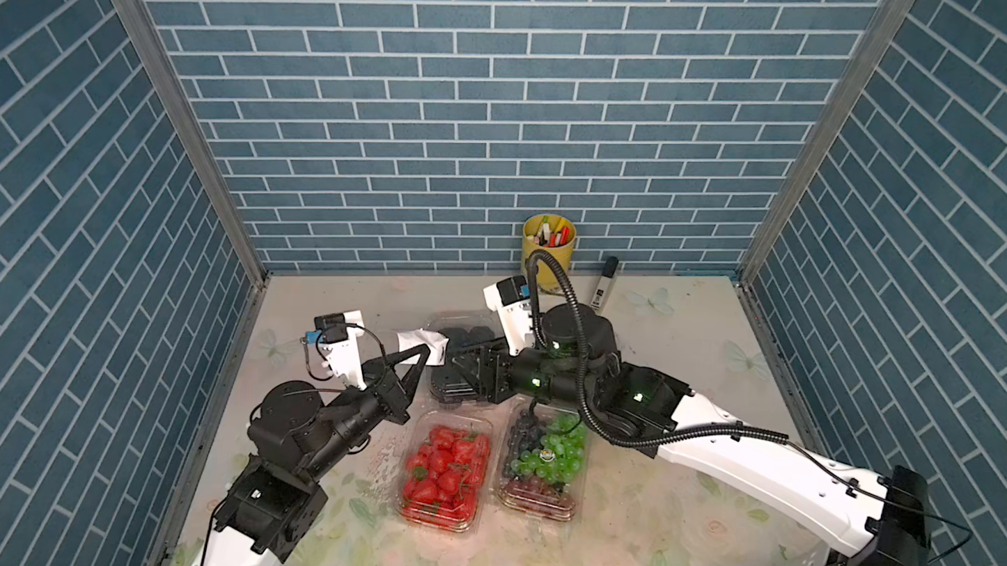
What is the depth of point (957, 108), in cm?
72.0
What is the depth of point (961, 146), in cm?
71.5
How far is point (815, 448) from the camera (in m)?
1.010
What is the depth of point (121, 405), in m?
0.805
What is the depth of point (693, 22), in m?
0.846
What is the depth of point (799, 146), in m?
1.017
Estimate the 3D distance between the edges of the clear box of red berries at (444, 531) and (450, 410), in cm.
22.3
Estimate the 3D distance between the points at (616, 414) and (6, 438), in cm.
70.2
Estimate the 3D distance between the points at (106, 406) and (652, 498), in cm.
88.7
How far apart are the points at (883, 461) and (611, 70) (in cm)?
80.8
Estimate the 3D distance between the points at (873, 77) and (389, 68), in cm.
83.4
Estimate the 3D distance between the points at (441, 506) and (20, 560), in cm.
53.0
